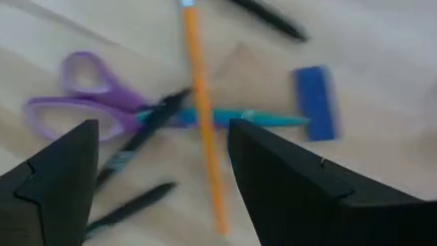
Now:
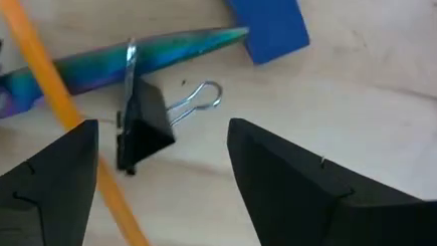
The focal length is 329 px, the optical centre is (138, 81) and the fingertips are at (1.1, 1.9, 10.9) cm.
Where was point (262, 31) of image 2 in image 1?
[317, 123]
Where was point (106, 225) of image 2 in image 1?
[197, 212]
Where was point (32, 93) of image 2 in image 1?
[190, 120]
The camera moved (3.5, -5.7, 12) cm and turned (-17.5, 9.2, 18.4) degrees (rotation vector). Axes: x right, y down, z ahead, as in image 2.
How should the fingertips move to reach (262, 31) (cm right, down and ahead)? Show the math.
Same point in image 1: (317, 123)
Lens distortion: small
Corrected for the turn = (317, 123) rotated by (17.5, -9.2, -18.4) degrees = (247, -25)
Shift in y = -25 - 31 = -56 px
Pixels from centre = -25 - 81 = -106 px
Depth = (focal length × move down - pixels from centre × move ahead) / shift = (329 × (-5.7) - (-106) × 12) / (-56) = (-1875.3 - (-1272)) / (-56) = -603.3 / (-56) = 10.8 cm
Right of the camera = (x - centre x) × depth / focal length = (262 - 138) × 10.8 / 329 = 4.1 cm
Down from the camera = (y - centre y) × depth / focal length = (31 - 81) × 10.8 / 329 = -1.6 cm
Offset = (right, down, depth) - fingertips = (4.1, -1.6, 10.8) - (1.1, 1.9, 10.9) = (3.0, -3.5, -0.1) cm
Between the fingers? no
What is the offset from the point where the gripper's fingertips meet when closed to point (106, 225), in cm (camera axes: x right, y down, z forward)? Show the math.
Same point in image 1: (197, 212)
Lens distortion: small
Corrected for the turn = (197, 212) rotated by (17.5, -9.2, -18.4) degrees = (162, 90)
Shift in y = 90 - 225 = -135 px
Pixels from centre = 90 - 81 = 9 px
Depth = (focal length × move down - pixels from centre × move ahead) / shift = (329 × (-5.7) - 9 × 12) / (-135) = (-1875.3 - 108) / (-135) = -1983.3 / (-135) = 14.7 cm
Right of the camera = (x - centre x) × depth / focal length = (106 - 138) × 14.7 / 329 = -1.4 cm
Down from the camera = (y - centre y) × depth / focal length = (225 - 81) × 14.7 / 329 = 6.4 cm
Offset = (right, down, depth) - fingertips = (-1.4, 6.4, 14.7) - (1.1, 1.9, 10.9) = (-2.5, 4.5, 3.8) cm
Between the fingers? no
